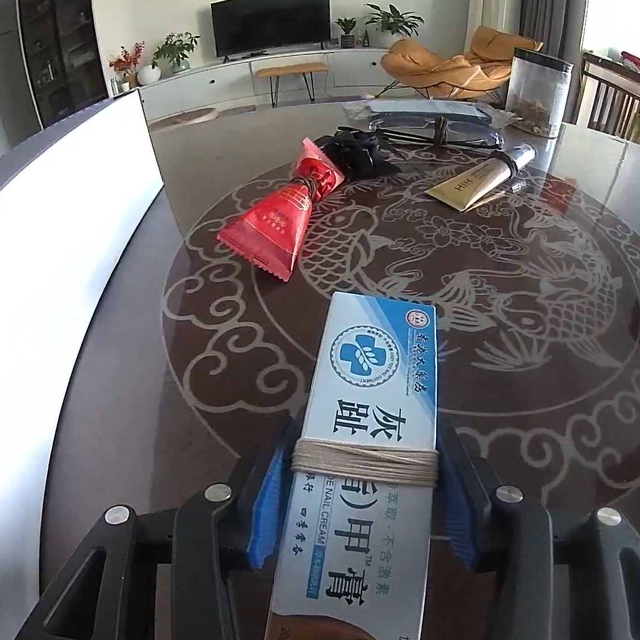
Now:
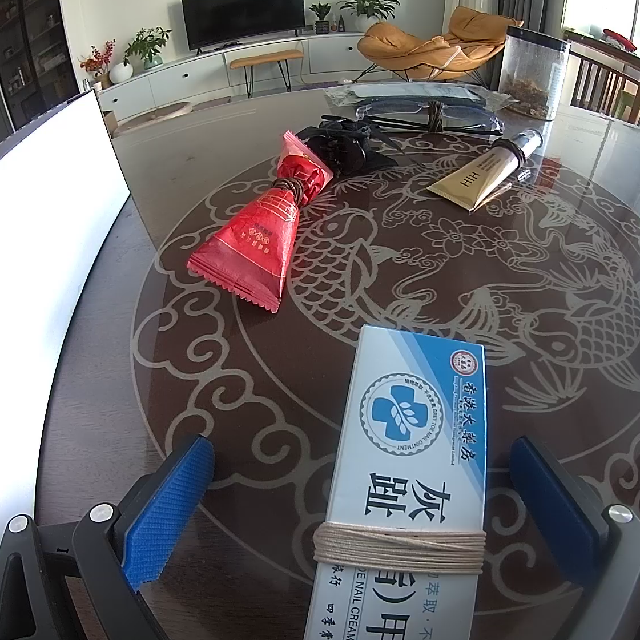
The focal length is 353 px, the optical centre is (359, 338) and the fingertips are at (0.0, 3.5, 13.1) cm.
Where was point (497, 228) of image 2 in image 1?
[483, 226]
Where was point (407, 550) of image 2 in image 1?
[369, 461]
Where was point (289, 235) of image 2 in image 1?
[302, 221]
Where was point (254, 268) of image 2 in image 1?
[272, 245]
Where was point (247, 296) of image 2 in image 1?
[264, 266]
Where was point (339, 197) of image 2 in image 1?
[348, 196]
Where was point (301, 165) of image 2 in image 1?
[316, 166]
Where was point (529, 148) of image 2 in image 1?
[522, 161]
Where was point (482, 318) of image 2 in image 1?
[460, 295]
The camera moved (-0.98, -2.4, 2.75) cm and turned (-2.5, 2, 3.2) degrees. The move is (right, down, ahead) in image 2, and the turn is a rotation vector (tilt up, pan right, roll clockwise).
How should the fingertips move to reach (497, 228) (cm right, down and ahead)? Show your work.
In image 1: (483, 226)
Lens distortion: significant, but it mostly cancels in the depth
With the camera's turn undone = (483, 226) rotated by (2.5, -2, -3.2) degrees = (464, 204)
Disparity in x = 464 - 497 = -33 px
Pixels from centre = 464 - 359 = 105 px
Depth = (focal length * move right - pixels from centre * move ahead) / disparity = (353 * (-0.98) - 105 * 2.75) / (-33) = (-345.94 - 288.75) / (-33) = -634.69 / (-33) = 19.2 cm
Right of the camera: about 8.2 cm
Down from the camera: about -6.5 cm
From the fingertips = (right, down, depth) - fingertips = (8.2, -6.5, 19.2) - (0.0, 3.5, 13.1) = (8.2, -10.0, 6.1) cm
Between the fingers? no
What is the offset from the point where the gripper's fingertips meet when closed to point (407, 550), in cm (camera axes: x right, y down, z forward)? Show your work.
In image 1: (369, 461)
Lens distortion: too large to triangulate
Depth by eye: about 7.2 cm
Right of the camera: about 1.1 cm
Down from the camera: about 5.0 cm
From the fingertips = (right, down, depth) - fingertips = (1.1, 5.0, 7.2) - (0.0, 3.5, 13.1) = (1.1, 1.5, -5.9) cm
Between the fingers? no
